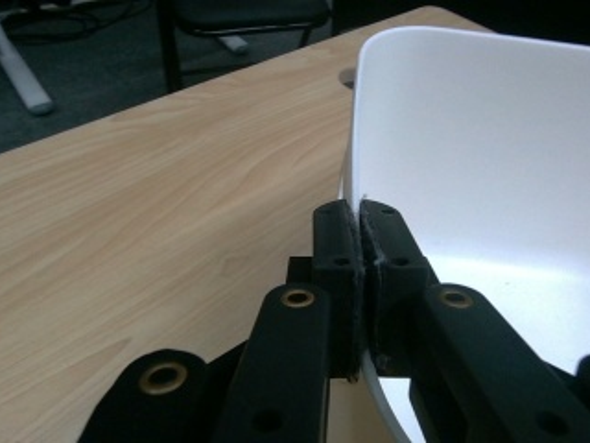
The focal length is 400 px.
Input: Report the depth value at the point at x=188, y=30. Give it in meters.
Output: 0.889 m
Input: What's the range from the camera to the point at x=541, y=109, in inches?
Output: 7.8 in
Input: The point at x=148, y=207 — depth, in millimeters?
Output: 289 mm
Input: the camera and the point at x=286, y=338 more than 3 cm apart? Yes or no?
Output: yes
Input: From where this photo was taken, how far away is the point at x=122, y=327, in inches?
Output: 9.1 in
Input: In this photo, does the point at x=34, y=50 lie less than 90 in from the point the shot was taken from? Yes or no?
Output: yes
